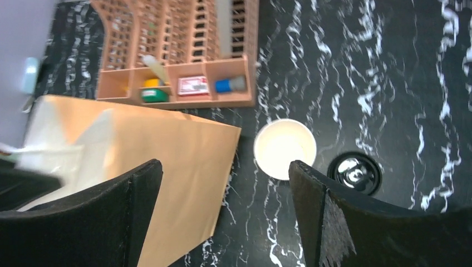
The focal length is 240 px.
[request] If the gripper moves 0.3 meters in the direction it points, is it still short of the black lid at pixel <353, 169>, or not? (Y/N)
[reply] N
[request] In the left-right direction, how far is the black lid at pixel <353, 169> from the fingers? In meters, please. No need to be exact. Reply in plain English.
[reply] Roughly 0.22 meters to the right.
